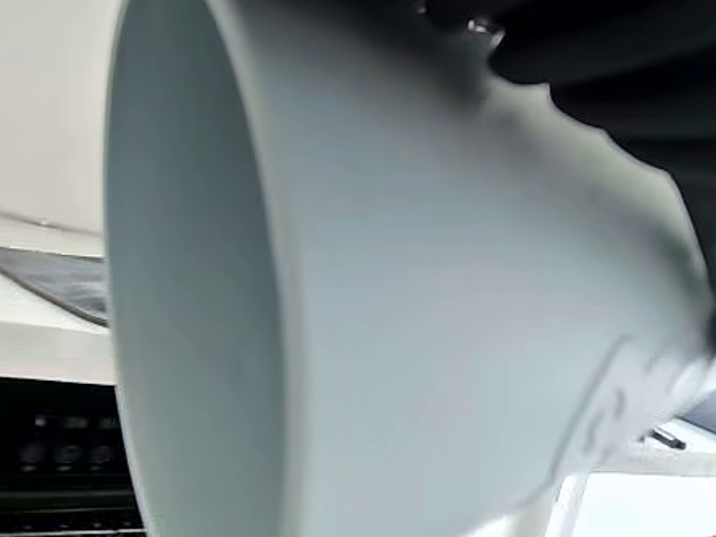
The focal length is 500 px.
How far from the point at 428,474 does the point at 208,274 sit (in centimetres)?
7.1

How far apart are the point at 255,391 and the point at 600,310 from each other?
0.241 ft

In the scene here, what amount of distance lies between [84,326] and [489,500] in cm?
39.9

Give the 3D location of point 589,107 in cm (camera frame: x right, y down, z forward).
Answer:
(2.9, -2.0, 6.2)

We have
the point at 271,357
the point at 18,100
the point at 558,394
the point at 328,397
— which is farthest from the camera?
the point at 18,100

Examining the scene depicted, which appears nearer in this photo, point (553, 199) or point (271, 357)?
point (553, 199)

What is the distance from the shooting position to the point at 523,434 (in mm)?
73

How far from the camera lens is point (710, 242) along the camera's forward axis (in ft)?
0.251

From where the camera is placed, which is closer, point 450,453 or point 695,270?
point 450,453

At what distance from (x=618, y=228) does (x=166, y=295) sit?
94 mm

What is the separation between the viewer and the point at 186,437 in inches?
4.34

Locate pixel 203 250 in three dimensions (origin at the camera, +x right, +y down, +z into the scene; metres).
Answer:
(-0.034, -0.004, 0.115)

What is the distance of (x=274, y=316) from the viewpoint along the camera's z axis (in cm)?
11.6

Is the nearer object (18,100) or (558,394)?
(558,394)

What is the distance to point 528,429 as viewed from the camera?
7.4 centimetres

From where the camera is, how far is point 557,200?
72 millimetres

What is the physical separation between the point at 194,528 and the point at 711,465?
3.093 ft

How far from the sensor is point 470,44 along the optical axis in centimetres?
7.1

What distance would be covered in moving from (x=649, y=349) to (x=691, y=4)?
0.057 meters

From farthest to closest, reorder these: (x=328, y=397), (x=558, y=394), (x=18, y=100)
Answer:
1. (x=18, y=100)
2. (x=558, y=394)
3. (x=328, y=397)

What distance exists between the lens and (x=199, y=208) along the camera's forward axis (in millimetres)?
111

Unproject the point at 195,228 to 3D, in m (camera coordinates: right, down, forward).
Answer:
(-0.036, -0.009, 0.113)

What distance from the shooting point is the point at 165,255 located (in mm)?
115
